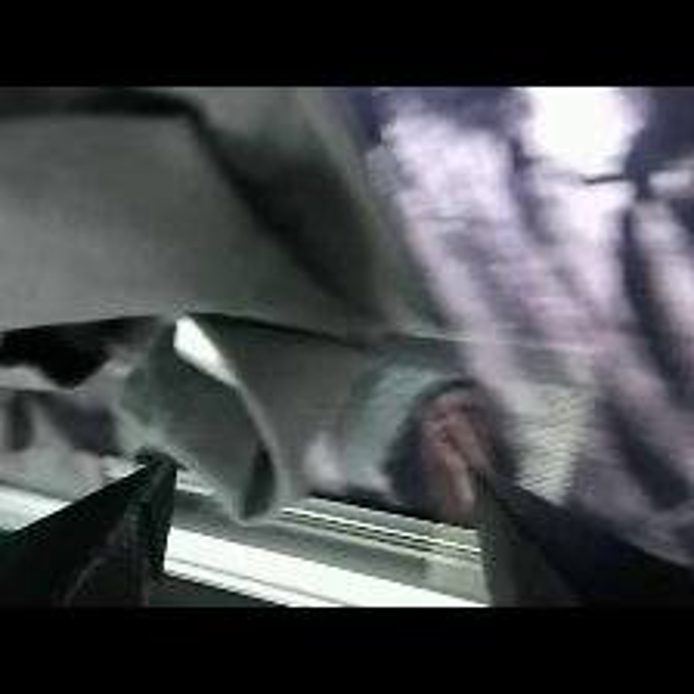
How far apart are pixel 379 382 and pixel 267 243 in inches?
2.65

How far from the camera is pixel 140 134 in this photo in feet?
0.760

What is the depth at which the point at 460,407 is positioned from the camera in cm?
26.0

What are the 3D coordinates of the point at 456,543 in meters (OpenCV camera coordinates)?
(0.066, 0.068, 0.304)

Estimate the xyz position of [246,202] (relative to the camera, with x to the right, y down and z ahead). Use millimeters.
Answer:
(-19, -61, 238)

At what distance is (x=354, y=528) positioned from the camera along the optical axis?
323 mm

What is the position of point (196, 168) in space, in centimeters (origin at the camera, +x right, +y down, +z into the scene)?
(-3.5, -7.1, 23.4)

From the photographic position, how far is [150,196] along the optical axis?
233 millimetres

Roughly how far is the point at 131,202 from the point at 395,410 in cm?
12.2

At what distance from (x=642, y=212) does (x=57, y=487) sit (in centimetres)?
33.2

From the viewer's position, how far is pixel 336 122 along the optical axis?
0.211 metres

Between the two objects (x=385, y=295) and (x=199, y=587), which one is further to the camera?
(x=199, y=587)

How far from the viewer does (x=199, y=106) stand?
22.4 centimetres

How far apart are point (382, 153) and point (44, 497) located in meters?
0.305

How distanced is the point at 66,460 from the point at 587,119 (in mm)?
302

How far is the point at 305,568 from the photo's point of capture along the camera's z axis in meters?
0.362

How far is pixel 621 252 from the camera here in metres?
0.202

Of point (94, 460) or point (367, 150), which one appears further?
point (94, 460)

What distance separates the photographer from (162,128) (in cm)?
23.1

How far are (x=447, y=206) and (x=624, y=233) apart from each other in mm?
50

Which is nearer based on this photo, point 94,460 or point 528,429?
point 528,429
